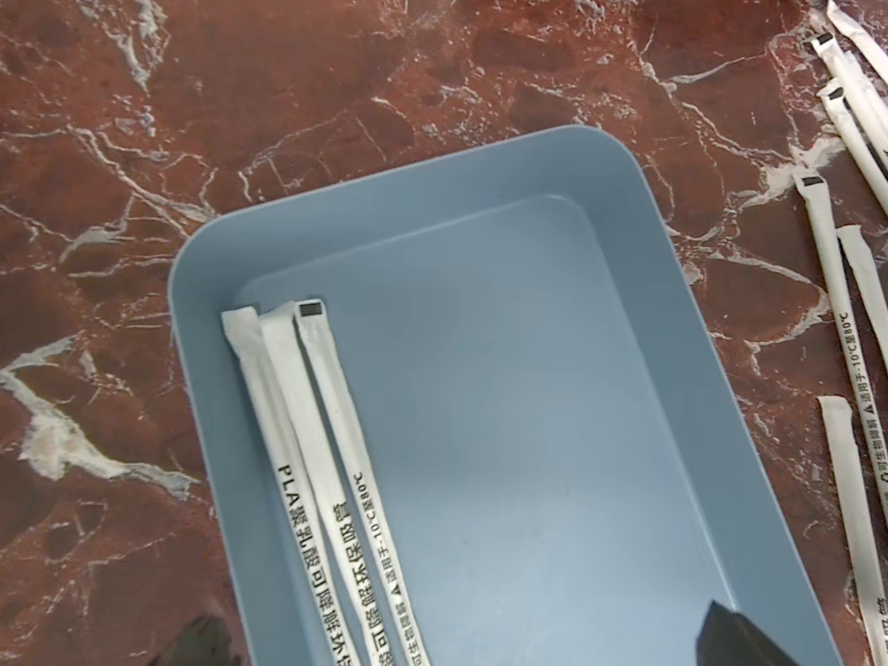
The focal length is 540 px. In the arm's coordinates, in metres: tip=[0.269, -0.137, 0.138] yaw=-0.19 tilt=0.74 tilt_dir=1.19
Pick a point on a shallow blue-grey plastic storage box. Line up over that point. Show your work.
Shallow blue-grey plastic storage box: at (583, 512)
Where the gripper would land: (414, 553)
Gap right in the picture ~ 0.070 m
Gap up in the picture ~ 0.013 m
Picture right, in the arm's axes = (cos(yaw), sin(yaw)) = (cos(-0.19), sin(-0.19)) = (0.982, -0.189)
Picture up, in the arm's axes = (-sin(yaw), cos(yaw)) = (0.189, 0.982)
Move = gap right * picture right + gap up * picture up = 0.070 * (0.982, -0.189) + 0.013 * (0.189, 0.982) = (0.071, 0.000) m
Goal = tip + move = (0.269, -0.137) + (0.071, 0.000) = (0.340, -0.137) m
Length of the move = sqrt(0.071**2 + 0.000**2) = 0.071 m
Lined up before moving (within 0.02 m)? 0.071 >= 0.02, so no
